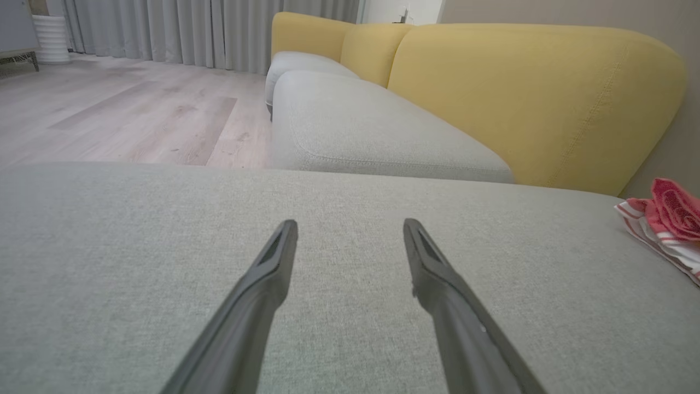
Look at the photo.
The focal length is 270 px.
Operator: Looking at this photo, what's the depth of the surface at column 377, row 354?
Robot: 0.145m
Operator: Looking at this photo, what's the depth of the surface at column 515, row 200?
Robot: 0.361m
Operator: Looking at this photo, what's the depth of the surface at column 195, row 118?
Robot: 1.506m
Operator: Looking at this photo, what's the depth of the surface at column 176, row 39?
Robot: 2.776m
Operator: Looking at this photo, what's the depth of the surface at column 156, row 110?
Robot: 1.496m
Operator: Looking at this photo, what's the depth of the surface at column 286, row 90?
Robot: 0.969m
